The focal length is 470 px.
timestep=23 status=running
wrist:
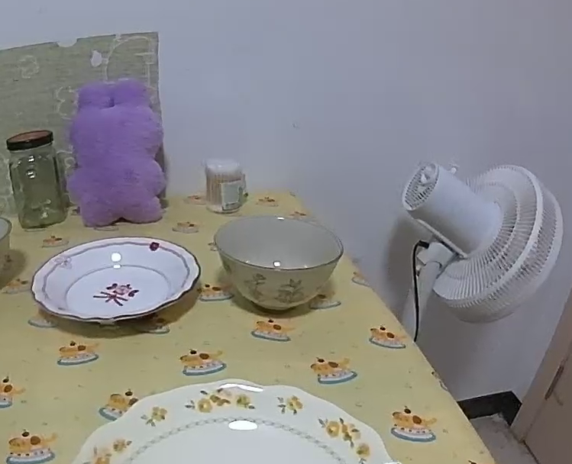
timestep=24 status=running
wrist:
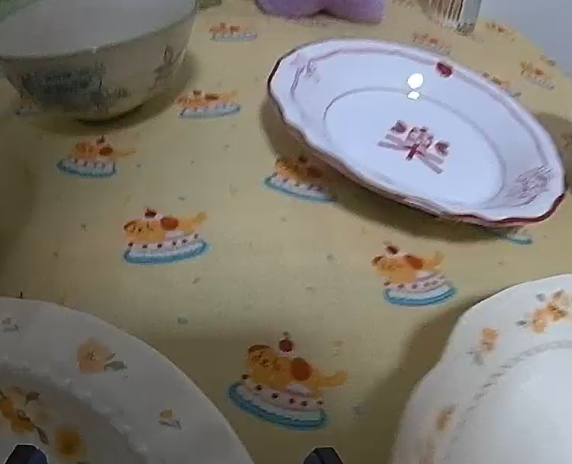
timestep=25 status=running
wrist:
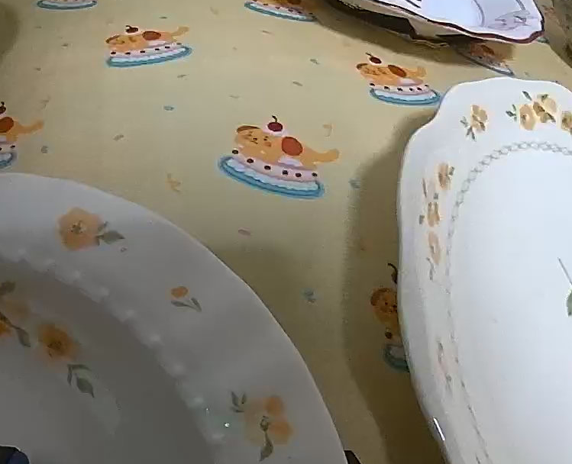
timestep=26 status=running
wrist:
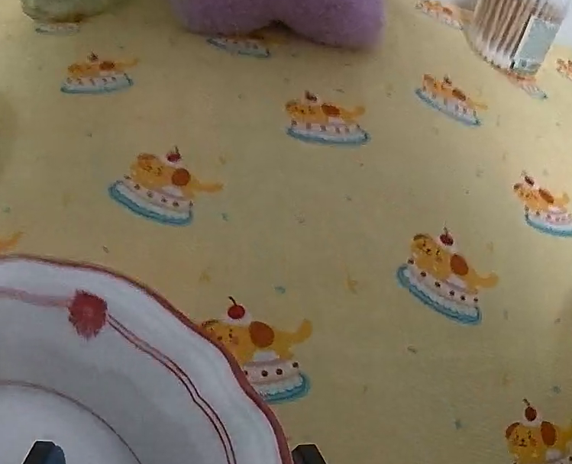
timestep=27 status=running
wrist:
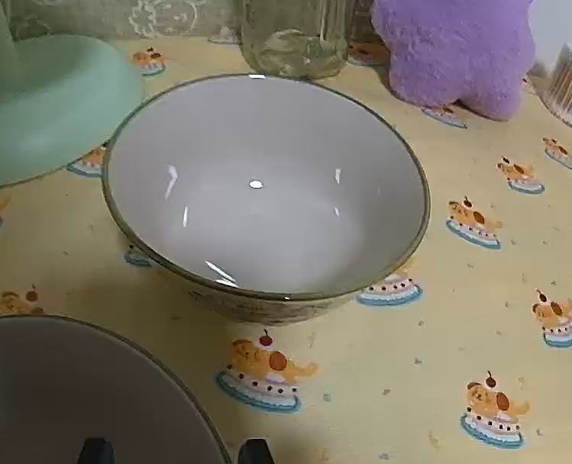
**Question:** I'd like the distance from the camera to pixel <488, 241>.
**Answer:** 27.0 cm

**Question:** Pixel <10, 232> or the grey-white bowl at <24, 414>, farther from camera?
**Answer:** pixel <10, 232>

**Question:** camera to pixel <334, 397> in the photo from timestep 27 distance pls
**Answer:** 19.3 cm

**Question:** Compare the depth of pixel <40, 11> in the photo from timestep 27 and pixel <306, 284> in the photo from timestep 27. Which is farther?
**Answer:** pixel <40, 11> in the photo from timestep 27

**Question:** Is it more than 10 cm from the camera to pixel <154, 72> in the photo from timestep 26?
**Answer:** yes

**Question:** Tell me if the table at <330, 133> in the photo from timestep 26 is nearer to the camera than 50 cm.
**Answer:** yes

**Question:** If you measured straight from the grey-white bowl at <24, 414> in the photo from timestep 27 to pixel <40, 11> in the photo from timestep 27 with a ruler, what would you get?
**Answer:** 35.7 cm

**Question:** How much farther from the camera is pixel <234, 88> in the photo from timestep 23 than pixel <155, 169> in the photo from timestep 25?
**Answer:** 58.3 cm

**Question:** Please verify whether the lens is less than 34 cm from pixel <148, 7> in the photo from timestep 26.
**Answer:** yes

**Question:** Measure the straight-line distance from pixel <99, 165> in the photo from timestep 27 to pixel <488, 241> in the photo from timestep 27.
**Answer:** 23.7 cm

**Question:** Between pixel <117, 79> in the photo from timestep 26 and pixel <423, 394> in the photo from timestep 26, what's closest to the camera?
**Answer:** pixel <423, 394> in the photo from timestep 26

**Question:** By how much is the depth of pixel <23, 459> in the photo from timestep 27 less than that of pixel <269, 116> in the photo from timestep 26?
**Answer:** 9.6 cm

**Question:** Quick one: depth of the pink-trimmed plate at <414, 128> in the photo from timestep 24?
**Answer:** 28.8 cm

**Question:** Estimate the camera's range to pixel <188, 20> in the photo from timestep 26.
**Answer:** 24.7 cm

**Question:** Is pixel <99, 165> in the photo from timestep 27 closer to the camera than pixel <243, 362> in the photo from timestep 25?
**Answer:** no

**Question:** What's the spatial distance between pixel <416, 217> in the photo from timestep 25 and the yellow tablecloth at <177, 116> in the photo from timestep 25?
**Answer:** 10.1 cm

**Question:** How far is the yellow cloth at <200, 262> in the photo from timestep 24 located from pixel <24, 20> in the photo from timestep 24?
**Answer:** 20.3 cm

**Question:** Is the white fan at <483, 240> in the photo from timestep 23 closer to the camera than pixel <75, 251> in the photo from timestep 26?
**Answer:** no

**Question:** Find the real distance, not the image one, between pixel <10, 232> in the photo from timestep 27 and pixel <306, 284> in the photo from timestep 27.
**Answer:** 16.0 cm

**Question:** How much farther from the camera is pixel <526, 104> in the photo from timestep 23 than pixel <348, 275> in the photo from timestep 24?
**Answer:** 70.9 cm

